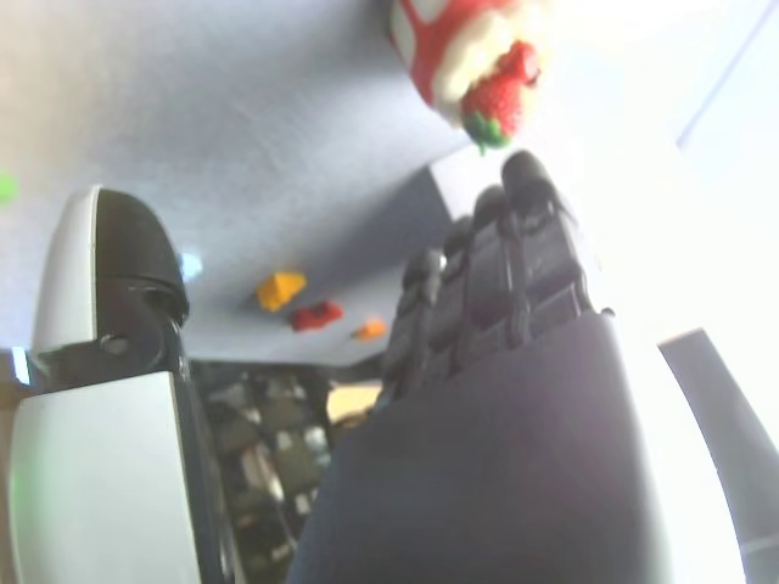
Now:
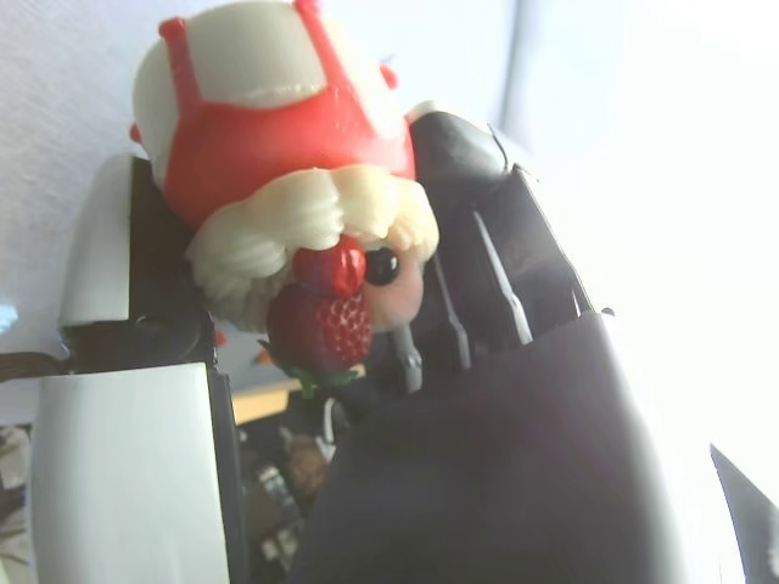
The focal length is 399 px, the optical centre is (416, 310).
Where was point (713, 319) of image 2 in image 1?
out of view
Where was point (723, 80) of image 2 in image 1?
out of view
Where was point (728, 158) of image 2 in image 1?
out of view
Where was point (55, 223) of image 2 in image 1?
[266, 190]
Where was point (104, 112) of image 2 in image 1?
[353, 95]
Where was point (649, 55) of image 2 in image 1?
out of view
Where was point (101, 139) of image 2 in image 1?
[338, 119]
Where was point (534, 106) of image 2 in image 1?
[726, 138]
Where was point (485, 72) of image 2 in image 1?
[687, 95]
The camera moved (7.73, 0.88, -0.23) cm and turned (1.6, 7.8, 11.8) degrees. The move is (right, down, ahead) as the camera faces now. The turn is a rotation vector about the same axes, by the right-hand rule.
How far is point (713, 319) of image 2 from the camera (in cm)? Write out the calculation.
Same point in image 1: out of view, so can't triangulate
Depth by eye ~ 43.3 cm
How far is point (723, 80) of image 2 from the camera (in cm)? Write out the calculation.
Same point in image 1: out of view, so can't triangulate
Depth by eye ~ 26.6 cm
